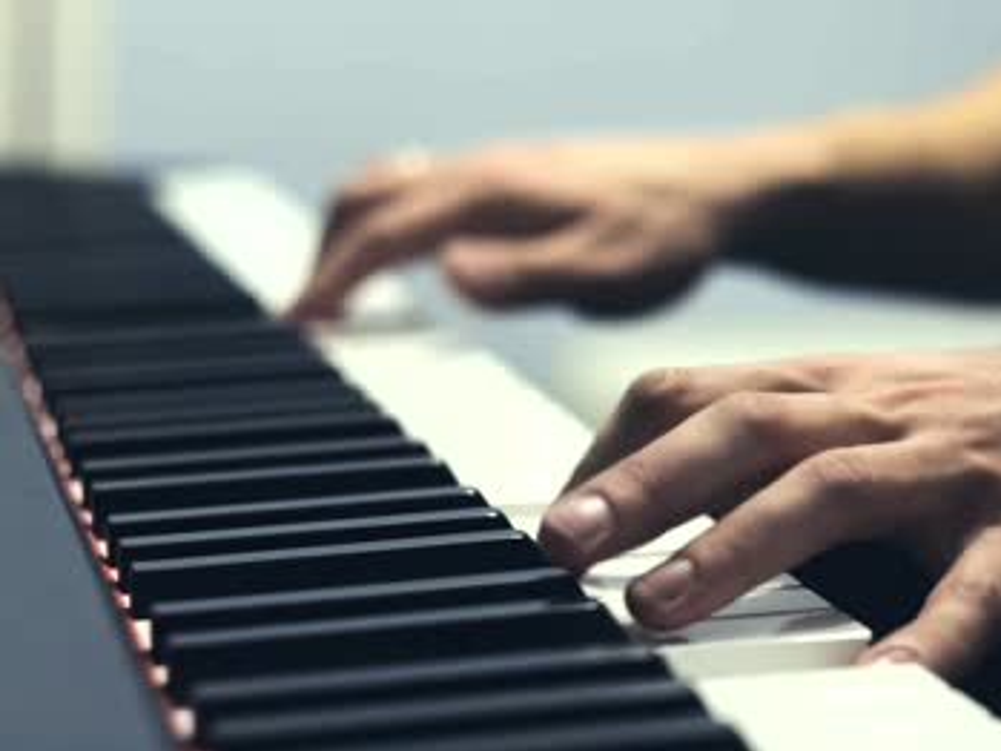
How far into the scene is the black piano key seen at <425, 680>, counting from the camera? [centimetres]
Maybe 76.6 centimetres.
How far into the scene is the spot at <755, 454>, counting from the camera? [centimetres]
Maybe 86.0 centimetres.
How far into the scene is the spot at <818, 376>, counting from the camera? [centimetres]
Maybe 91.4 centimetres.
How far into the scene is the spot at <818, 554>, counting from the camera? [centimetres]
Maybe 85.4 centimetres.
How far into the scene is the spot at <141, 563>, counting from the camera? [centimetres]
Maybe 85.2 centimetres.
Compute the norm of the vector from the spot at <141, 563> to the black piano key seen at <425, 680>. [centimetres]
My estimate is 10.9 centimetres.
